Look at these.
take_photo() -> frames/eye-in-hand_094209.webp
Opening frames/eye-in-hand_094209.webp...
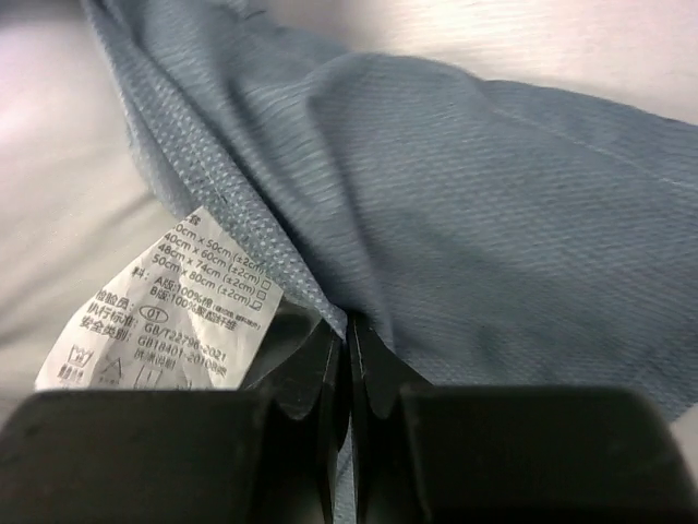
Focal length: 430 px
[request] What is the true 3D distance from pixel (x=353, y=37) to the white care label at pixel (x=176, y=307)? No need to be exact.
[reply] roughly 6 inches
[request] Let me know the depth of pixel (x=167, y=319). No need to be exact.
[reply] roughly 5 inches
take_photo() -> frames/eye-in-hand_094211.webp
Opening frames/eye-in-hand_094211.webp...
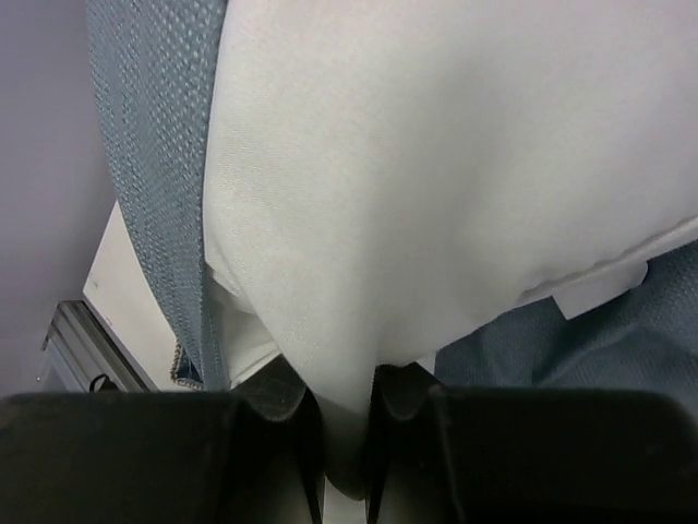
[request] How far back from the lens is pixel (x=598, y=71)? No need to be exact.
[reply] roughly 3 inches
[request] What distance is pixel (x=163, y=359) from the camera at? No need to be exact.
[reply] roughly 20 inches
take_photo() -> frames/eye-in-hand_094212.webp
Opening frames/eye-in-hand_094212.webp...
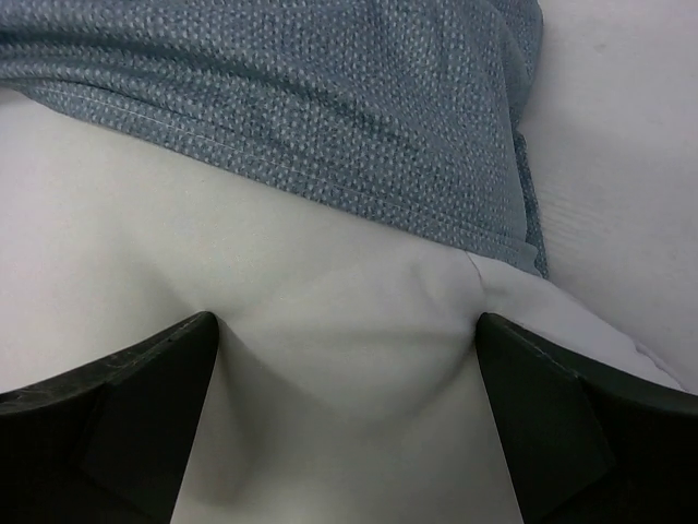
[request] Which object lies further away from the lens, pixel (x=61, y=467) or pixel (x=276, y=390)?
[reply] pixel (x=276, y=390)
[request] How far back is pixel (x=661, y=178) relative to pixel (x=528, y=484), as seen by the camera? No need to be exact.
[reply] roughly 5 inches
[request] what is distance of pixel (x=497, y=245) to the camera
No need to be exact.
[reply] roughly 6 inches
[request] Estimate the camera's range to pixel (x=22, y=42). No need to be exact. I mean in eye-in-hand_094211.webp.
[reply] roughly 20 inches
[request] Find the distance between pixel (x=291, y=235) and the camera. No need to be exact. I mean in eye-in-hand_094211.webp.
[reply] roughly 3 inches
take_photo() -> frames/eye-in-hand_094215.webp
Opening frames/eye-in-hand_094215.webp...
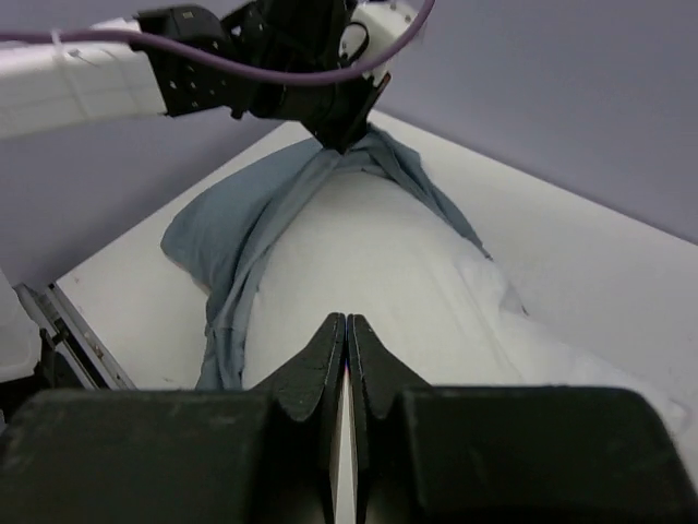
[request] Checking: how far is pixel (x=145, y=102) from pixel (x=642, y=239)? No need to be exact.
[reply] roughly 27 inches
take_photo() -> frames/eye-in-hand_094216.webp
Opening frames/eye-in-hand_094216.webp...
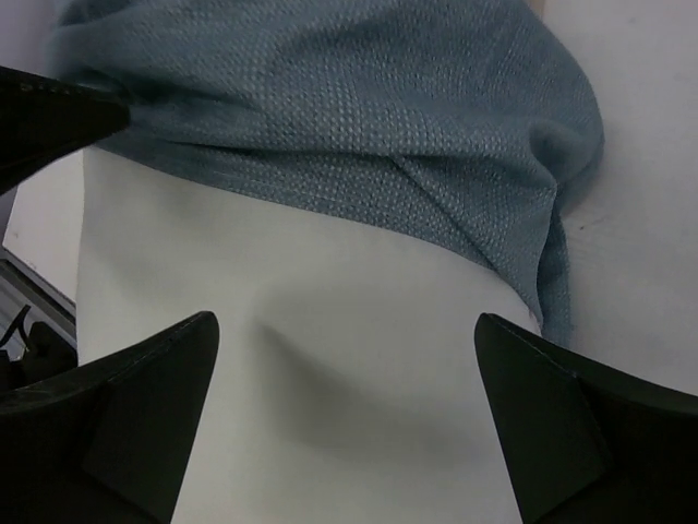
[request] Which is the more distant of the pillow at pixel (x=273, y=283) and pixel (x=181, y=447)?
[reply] the pillow at pixel (x=273, y=283)
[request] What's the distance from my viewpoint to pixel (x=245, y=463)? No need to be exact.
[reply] roughly 7 inches
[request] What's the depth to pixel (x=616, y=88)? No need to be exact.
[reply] roughly 11 inches
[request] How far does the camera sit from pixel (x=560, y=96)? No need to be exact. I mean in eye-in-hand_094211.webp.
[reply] roughly 3 inches
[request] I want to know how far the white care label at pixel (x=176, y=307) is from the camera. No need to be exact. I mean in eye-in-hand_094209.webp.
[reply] roughly 5 inches
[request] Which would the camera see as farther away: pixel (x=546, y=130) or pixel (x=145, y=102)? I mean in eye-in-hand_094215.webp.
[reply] pixel (x=546, y=130)
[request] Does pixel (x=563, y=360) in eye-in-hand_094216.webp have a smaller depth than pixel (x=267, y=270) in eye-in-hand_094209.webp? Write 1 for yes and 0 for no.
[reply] 1
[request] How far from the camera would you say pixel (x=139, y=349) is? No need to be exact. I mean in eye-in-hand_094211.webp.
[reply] roughly 22 inches
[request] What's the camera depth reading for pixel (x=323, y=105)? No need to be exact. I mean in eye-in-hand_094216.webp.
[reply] roughly 6 inches
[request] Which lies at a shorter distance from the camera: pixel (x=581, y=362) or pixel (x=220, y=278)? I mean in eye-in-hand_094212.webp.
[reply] pixel (x=581, y=362)
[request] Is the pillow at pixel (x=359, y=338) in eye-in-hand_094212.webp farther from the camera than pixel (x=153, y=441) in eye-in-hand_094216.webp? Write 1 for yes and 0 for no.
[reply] 1
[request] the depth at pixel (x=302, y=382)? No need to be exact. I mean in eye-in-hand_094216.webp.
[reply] roughly 7 inches
